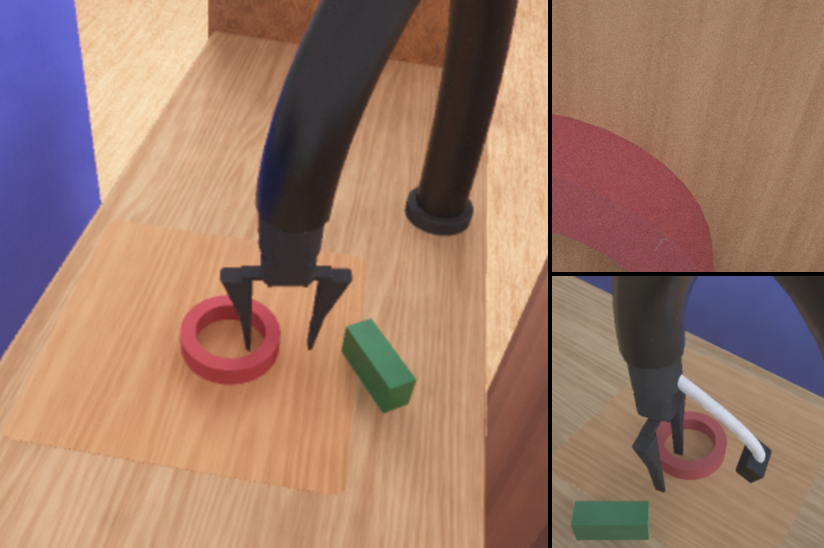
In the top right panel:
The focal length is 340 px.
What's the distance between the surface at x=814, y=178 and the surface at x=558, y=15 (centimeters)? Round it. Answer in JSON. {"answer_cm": 8}
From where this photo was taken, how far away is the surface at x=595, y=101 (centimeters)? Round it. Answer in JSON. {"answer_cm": 9}
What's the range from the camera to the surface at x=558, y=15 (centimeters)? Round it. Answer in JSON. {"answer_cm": 8}
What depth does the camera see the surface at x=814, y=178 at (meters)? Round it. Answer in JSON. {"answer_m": 0.10}
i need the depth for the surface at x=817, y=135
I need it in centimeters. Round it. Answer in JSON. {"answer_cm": 9}
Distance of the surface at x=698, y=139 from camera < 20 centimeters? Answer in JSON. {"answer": true}
